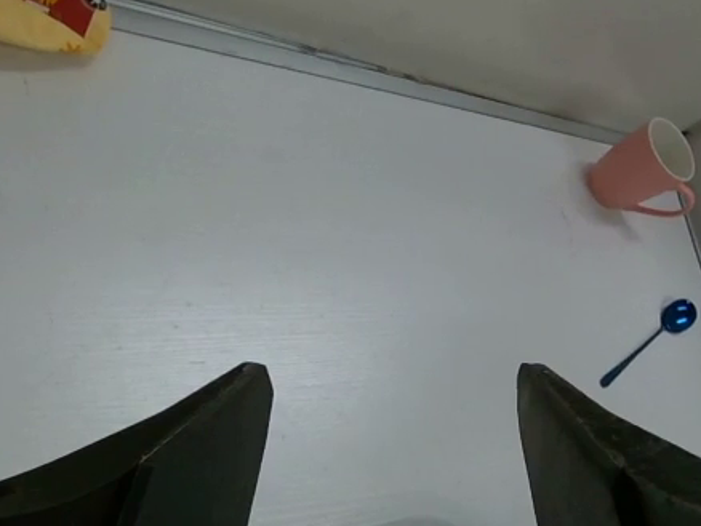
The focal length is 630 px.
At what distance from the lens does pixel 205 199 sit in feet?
1.656

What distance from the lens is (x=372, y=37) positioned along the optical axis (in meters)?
0.635

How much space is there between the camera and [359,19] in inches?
24.00

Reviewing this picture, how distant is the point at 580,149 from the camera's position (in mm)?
788

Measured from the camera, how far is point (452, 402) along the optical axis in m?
0.543

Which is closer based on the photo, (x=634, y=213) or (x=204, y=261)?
(x=204, y=261)

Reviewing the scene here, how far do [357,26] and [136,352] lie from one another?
37.1cm

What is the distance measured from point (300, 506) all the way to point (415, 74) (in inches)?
18.42

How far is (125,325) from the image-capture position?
44.0cm

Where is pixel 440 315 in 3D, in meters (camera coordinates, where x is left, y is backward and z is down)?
(-0.084, -0.573, 0.049)

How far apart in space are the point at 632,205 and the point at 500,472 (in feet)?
1.312

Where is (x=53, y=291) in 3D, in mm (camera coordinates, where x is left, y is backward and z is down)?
(193, -427, 20)

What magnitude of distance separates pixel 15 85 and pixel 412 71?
1.253 ft

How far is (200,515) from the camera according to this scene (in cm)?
10.3

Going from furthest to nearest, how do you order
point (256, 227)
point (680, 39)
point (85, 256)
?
point (680, 39) > point (256, 227) > point (85, 256)

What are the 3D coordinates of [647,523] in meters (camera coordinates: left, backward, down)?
(-0.033, -0.065, 0.029)

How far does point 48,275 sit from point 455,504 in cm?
35.2

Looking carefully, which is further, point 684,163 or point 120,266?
point 684,163

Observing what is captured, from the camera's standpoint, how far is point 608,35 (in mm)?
677

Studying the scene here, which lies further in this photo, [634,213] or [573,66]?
[634,213]

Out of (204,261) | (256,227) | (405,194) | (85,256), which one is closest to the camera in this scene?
(85,256)

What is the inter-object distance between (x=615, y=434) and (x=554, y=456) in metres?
0.020

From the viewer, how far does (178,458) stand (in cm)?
9.5
